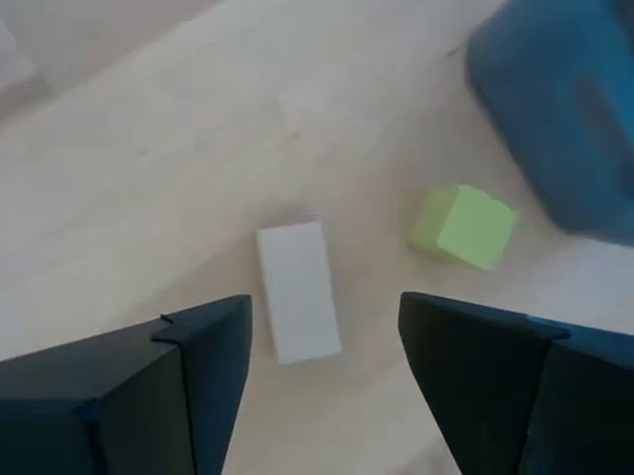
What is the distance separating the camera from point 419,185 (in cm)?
21.2

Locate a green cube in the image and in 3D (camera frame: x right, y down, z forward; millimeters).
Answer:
(462, 224), at (63, -5, 191)

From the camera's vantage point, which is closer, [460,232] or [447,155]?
[460,232]

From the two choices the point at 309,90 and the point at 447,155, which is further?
the point at 447,155

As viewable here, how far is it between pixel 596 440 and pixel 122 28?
200 mm

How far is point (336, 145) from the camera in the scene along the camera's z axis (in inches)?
7.86

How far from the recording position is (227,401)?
0.260ft

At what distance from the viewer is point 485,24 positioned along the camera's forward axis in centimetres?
20.8

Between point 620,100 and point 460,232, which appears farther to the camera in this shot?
point 460,232

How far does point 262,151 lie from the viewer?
0.191 meters

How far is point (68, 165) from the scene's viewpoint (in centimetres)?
17.0

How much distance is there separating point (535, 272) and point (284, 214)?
137 millimetres

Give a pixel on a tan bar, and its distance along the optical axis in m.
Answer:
(301, 290), 0.192 m

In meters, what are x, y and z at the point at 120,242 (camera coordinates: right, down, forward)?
(-0.084, 0.002, 0.177)

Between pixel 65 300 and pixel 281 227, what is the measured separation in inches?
3.83

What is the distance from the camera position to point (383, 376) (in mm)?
213

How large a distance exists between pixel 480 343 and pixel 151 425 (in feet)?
0.180

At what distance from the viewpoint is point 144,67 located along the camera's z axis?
0.176m

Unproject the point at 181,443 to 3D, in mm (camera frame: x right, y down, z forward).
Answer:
(-19, 29, 59)
